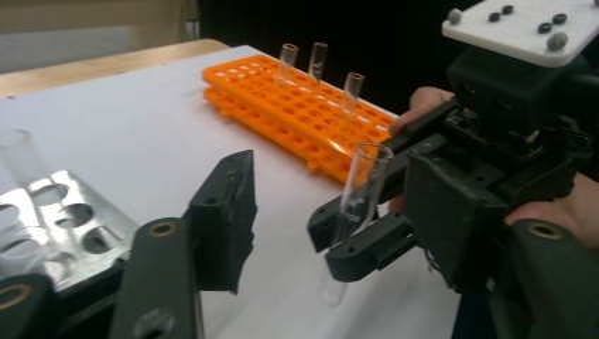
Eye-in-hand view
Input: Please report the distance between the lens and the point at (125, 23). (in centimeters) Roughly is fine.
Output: Approximately 150 cm.
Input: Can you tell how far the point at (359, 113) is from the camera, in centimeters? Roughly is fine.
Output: Approximately 38 cm.
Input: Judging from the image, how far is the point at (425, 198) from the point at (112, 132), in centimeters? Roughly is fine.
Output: Approximately 35 cm.
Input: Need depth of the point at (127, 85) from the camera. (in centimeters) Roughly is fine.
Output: Approximately 41 cm.
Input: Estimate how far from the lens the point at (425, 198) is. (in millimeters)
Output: Approximately 91 mm.
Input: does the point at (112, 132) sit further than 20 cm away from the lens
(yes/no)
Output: Yes.
